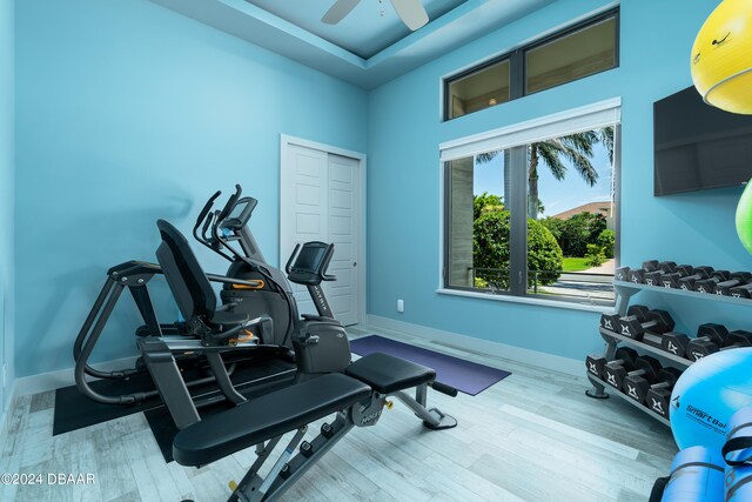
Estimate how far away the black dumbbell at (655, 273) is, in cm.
231.1
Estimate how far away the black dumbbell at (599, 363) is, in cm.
243.6
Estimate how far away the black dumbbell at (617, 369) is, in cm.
233.8
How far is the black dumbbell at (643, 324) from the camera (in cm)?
224.8
